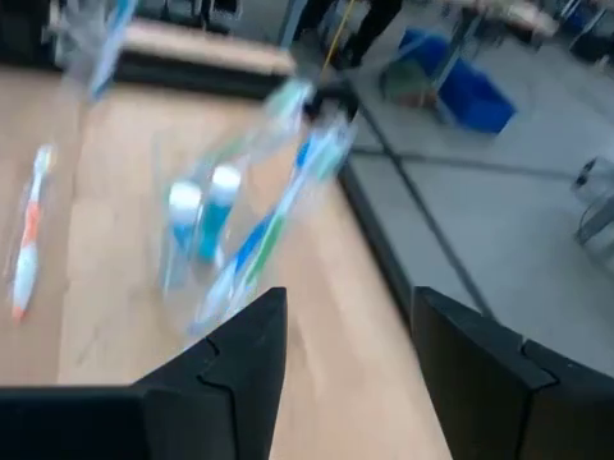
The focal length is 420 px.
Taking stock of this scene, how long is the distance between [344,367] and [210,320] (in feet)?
0.404

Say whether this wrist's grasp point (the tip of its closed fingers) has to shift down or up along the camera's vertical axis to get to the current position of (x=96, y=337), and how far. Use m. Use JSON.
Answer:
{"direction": "down", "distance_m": 0.062}

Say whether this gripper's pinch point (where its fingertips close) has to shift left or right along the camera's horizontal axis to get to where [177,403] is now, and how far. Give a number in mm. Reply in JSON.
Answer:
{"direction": "left", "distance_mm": 24}

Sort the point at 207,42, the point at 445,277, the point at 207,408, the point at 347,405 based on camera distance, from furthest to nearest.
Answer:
the point at 445,277 → the point at 207,42 → the point at 347,405 → the point at 207,408

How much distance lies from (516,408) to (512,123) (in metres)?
3.723

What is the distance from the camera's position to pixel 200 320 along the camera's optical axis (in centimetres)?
33.0

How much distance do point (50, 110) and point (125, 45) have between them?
0.166 meters

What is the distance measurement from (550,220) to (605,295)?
0.525 metres

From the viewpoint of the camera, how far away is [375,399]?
1.144ft

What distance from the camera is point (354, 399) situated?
1.124ft

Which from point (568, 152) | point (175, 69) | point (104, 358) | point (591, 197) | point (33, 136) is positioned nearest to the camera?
point (104, 358)

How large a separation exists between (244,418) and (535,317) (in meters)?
2.036

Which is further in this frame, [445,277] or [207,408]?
[445,277]

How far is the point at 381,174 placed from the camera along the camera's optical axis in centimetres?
217.0

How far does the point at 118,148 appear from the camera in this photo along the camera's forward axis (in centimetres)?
44.8

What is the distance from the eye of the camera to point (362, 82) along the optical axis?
2885 mm

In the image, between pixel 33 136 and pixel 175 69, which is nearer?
pixel 33 136

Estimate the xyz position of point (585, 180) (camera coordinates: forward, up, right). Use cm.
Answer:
(300.6, 36.2, 204.4)

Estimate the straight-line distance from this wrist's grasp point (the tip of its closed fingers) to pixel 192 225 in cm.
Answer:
22.9

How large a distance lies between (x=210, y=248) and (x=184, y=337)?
90 millimetres

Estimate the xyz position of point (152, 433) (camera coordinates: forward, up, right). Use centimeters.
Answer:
(3.6, -1.8, -1.3)

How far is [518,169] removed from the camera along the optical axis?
2.757m

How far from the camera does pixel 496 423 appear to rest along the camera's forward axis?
6.6 cm

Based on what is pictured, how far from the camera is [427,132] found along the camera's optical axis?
2.691m

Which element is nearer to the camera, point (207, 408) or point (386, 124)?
point (207, 408)

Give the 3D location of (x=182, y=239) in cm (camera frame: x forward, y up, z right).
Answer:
(31.6, -0.7, -9.6)

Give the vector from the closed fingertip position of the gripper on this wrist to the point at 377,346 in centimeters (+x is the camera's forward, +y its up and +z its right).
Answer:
(27.7, -9.0, 5.6)
